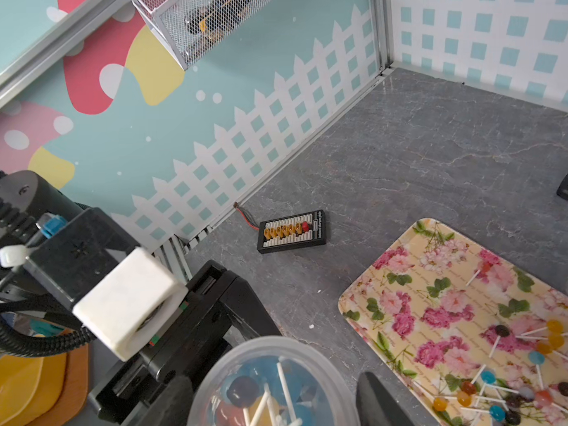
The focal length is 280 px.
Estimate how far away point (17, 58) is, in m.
0.423
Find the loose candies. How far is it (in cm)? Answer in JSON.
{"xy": [516, 399], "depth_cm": 32.1}
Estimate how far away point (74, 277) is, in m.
0.097
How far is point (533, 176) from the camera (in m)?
0.445
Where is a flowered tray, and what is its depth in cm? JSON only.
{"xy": [417, 301], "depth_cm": 41.9}
